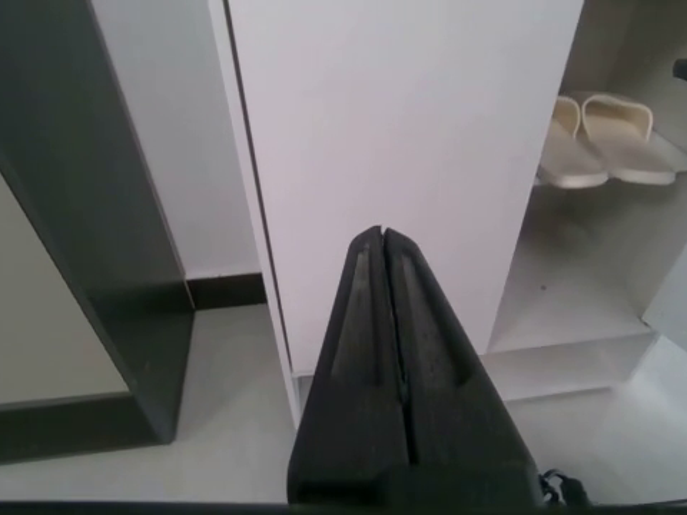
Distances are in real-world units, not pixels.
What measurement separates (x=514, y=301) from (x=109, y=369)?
0.390 metres

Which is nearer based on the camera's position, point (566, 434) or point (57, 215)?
point (57, 215)

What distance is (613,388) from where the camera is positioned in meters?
0.524

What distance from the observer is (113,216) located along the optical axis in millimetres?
415

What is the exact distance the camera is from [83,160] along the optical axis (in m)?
0.370

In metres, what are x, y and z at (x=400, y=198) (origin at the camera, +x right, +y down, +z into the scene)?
(0.038, -0.040, 0.316)

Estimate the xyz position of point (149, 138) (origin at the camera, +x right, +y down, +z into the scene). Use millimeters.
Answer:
(-203, -125, 490)

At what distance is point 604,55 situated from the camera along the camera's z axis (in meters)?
0.449

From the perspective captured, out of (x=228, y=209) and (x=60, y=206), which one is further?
(x=228, y=209)

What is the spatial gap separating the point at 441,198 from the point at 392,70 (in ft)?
0.312

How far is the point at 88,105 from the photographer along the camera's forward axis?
388mm

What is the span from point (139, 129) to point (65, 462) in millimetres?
357

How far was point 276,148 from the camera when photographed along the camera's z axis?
0.286 m

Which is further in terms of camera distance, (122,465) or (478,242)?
(122,465)

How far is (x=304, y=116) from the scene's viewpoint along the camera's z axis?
273 mm

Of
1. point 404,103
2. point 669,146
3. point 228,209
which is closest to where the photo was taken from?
point 404,103

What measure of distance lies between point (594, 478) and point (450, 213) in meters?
0.332

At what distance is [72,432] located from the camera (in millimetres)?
457

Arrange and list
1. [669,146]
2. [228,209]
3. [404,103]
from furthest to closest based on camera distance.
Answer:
1. [228,209]
2. [669,146]
3. [404,103]

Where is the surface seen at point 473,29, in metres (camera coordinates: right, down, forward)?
(0.069, -0.121, 0.248)

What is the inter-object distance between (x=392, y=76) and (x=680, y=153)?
27.1 cm

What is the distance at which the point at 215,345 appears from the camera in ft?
1.924

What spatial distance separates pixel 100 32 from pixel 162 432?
0.391 meters
